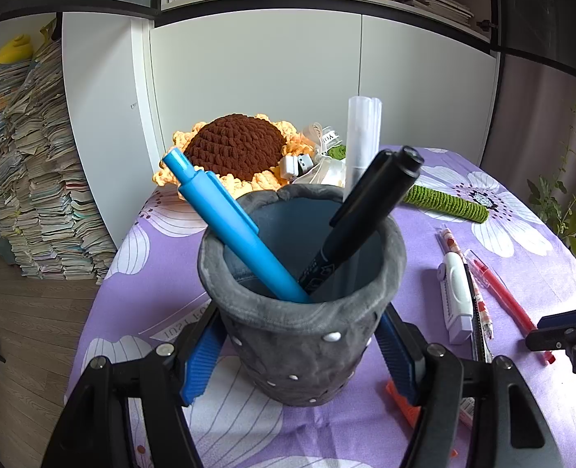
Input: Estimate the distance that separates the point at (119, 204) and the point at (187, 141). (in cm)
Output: Just about 44.3 cm.
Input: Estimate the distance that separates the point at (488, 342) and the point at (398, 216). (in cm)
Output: Just about 16.8 cm.
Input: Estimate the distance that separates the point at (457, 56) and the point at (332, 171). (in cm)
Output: Just about 71.1 cm.
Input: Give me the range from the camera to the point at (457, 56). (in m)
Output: Close to 0.478 m.
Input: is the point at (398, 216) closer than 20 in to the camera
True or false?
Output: true
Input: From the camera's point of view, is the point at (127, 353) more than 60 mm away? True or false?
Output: true
